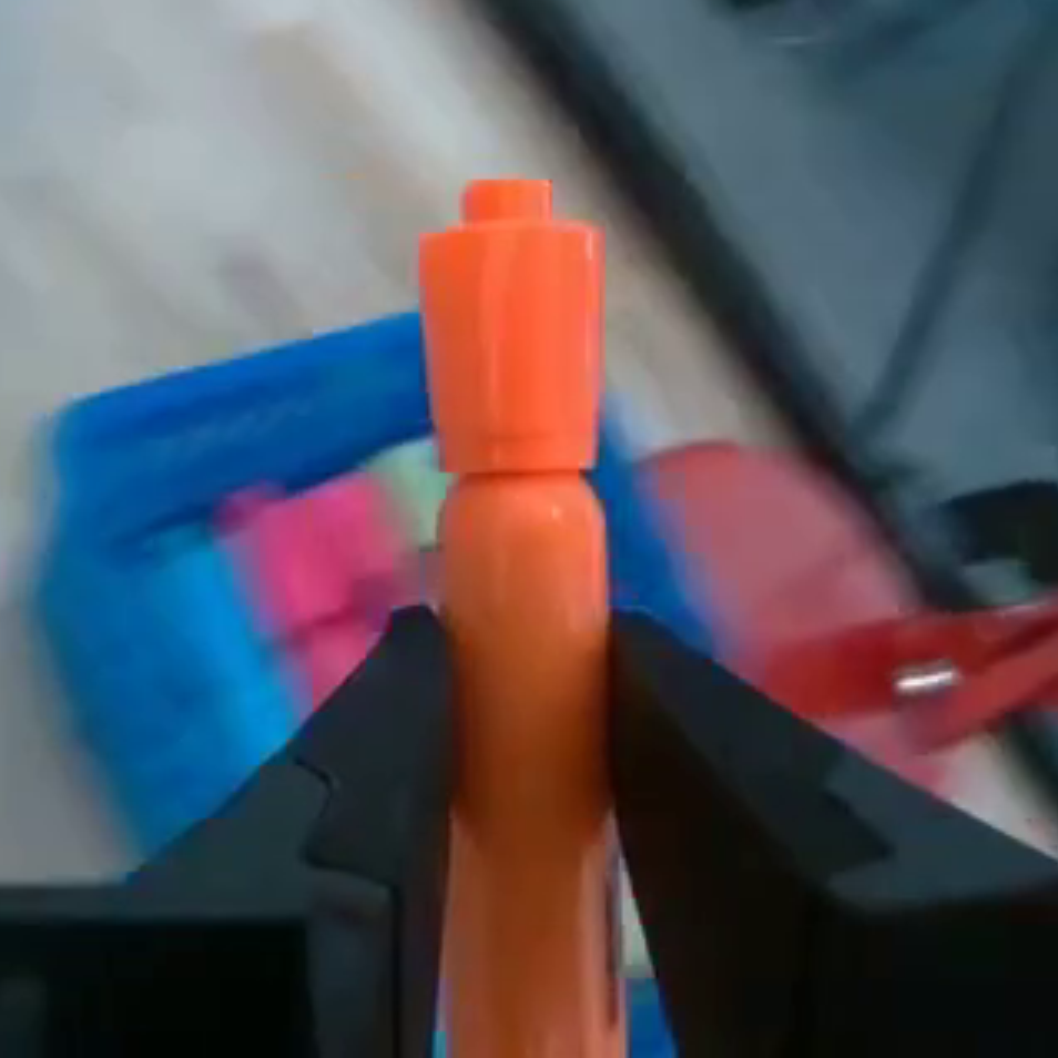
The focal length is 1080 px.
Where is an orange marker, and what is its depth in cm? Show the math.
Pixel: (514, 494)
Edges: (444, 621), (607, 617)
Apparent size = √((607 − 444)² + (621 − 617)²) = 163 px
Actual size ≈ 1.4 cm
Distance = focal length × actual size / apparent size = 1080 × 1.4 / 163 = 9.3 cm
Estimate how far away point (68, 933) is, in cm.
3.6
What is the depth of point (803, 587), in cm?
28.1
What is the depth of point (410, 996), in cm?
6.9
